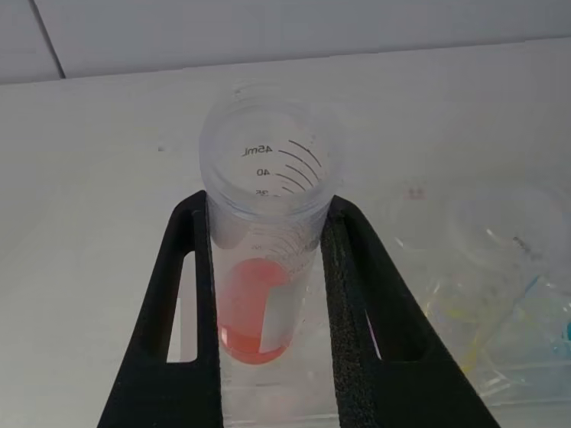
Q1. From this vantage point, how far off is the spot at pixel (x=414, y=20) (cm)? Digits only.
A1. 37.4

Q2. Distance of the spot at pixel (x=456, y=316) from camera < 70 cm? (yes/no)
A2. Yes

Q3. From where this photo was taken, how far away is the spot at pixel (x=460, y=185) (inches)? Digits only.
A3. 12.7

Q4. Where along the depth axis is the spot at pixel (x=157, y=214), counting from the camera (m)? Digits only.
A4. 0.302

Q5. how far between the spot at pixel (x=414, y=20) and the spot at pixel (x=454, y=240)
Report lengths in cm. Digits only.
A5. 17.4

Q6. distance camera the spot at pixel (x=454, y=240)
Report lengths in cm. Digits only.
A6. 29.8

